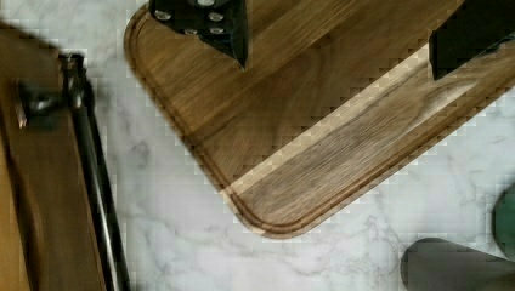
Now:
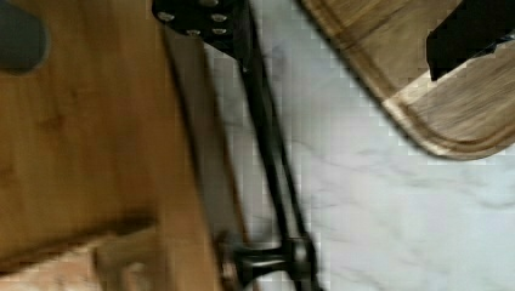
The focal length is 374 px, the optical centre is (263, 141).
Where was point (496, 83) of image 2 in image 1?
[303, 179]
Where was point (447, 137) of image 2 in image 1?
[265, 221]
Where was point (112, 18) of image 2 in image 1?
out of view
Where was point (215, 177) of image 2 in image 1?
[70, 262]
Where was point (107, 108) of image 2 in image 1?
out of view
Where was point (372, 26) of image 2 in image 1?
[212, 131]
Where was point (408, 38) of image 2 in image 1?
[239, 141]
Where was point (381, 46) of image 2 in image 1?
[219, 147]
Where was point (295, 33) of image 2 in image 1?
[158, 131]
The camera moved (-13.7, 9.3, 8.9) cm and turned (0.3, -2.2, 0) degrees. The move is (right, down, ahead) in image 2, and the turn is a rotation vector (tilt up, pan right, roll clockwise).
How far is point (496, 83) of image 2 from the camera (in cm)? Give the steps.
In image 1: (303, 179)
Lens distortion: small
With the camera's turn undone = (303, 179) rotated by (-0.3, 2.2, 0) degrees = (318, 181)
Disparity in x = 318 − 496 = -178 px
Pixels from centre = 318 − 263 = 55 px
Depth = (focal length × move right − pixels from centre × move ahead) ÷ disparity = (374 × (-13.7) − 55 × 8.9) ÷ (-178) = (-5123.8 − 489.5) ÷ (-178) = -5613.3 ÷ (-178) = 31.5 cm
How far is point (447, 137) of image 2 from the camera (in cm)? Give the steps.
In image 1: (265, 221)
Lens distortion: small
With the camera's turn undone = (265, 221) rotated by (-0.3, 2.2, 0) degrees = (279, 223)
Disparity in x = 279 − 447 = -168 px
Pixels from centre = 279 − 263 = 16 px
Depth = (focal length × move right − pixels from centre × move ahead) ÷ disparity = (374 × (-13.7) − 16 × 8.9) ÷ (-168) = (-5123.8 − 142.4) ÷ (-168) = -5266.2 ÷ (-168) = 31.3 cm
